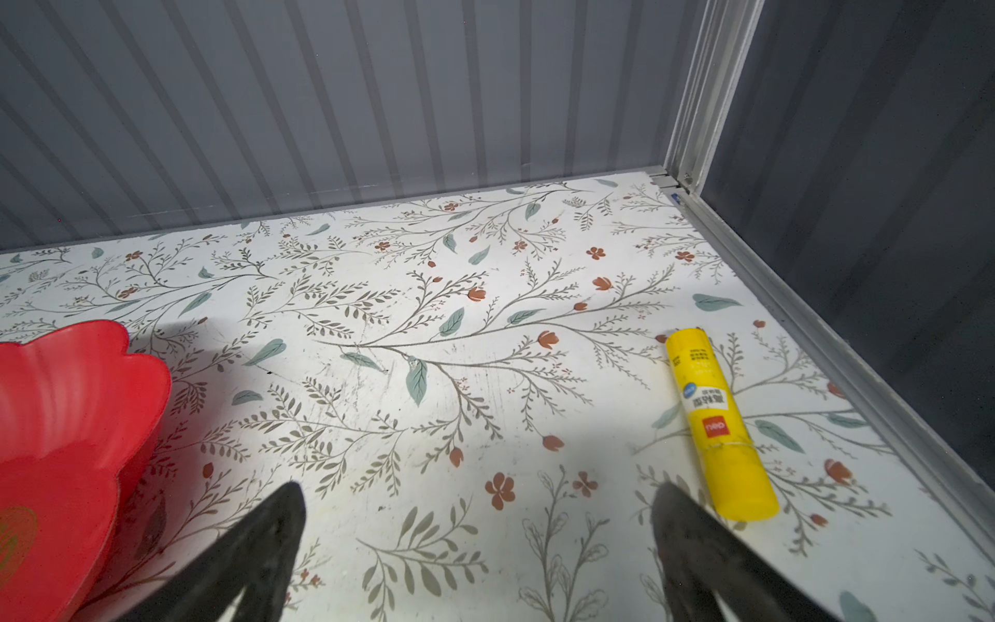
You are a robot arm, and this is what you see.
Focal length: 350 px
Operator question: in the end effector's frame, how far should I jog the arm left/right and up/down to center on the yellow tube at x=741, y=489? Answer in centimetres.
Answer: To line the gripper up with the yellow tube at x=741, y=489 in its own frame, it should move 12.1 cm to the right and 5.5 cm down.
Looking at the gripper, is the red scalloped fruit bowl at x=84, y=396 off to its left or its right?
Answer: It's left for the red scalloped fruit bowl.
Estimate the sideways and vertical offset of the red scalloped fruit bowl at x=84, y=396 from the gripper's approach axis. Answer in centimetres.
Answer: Go 26.8 cm to the left and 7.3 cm down.
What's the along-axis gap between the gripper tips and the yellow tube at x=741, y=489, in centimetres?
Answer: About 4.4 cm along the axis.
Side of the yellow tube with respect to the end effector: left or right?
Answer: It's right for the yellow tube.
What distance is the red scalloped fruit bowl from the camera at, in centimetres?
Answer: Around 23.9 cm.
